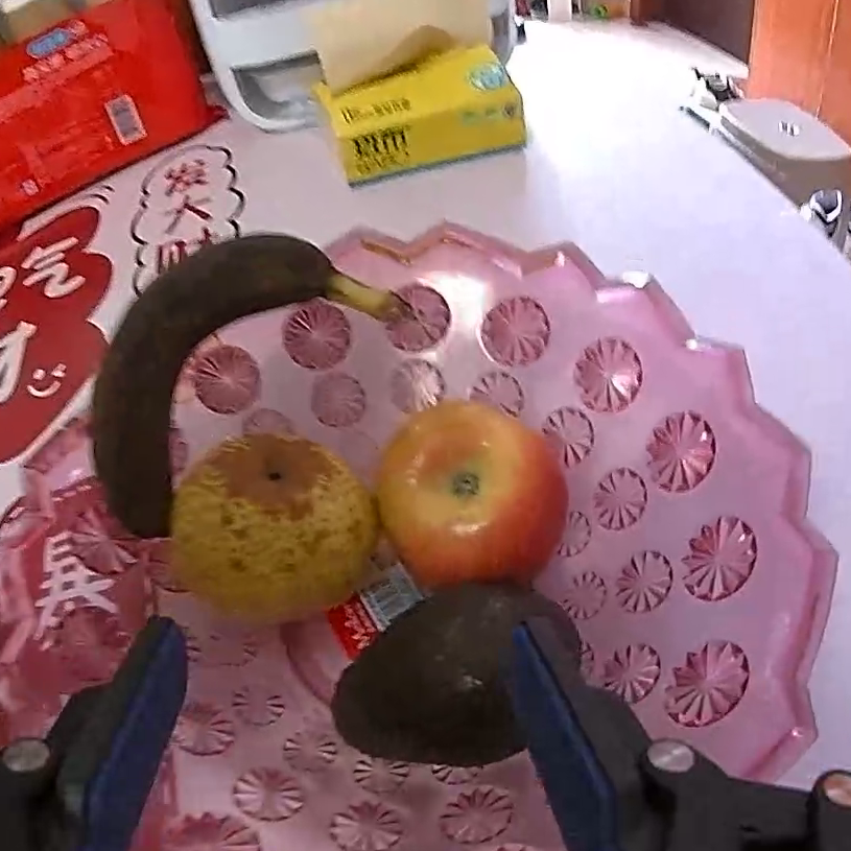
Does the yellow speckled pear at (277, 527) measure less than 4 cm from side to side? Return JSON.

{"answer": false}

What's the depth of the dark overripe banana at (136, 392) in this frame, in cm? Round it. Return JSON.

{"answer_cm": 22}

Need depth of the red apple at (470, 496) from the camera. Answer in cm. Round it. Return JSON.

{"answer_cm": 20}

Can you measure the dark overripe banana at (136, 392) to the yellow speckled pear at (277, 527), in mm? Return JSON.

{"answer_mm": 75}

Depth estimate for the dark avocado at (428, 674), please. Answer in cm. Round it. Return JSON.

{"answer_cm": 17}

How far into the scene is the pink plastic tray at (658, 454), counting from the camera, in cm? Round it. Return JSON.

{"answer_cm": 21}

